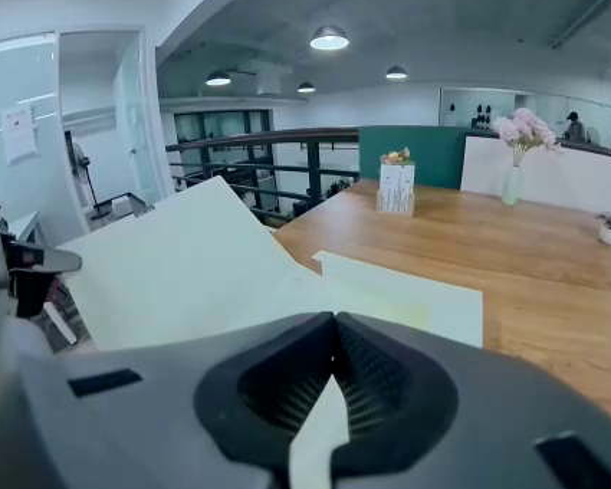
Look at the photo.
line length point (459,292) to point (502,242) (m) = 0.3
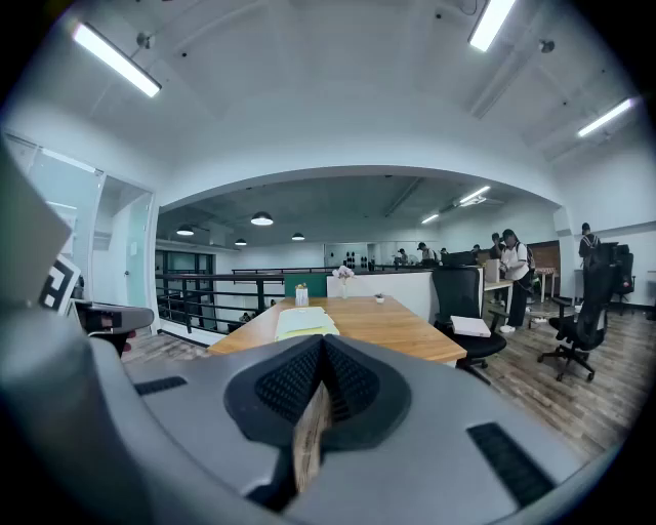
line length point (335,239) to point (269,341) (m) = 5.5
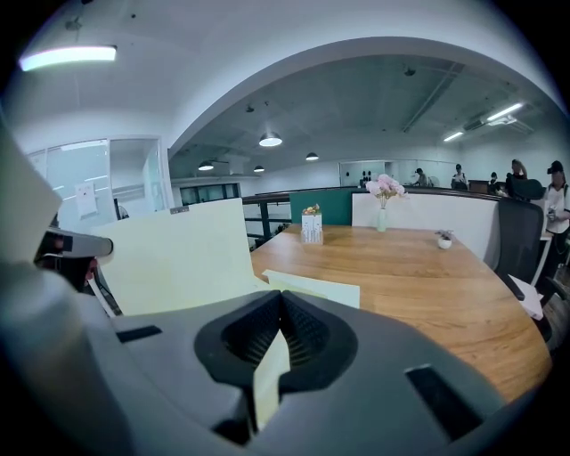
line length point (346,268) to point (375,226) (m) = 0.5
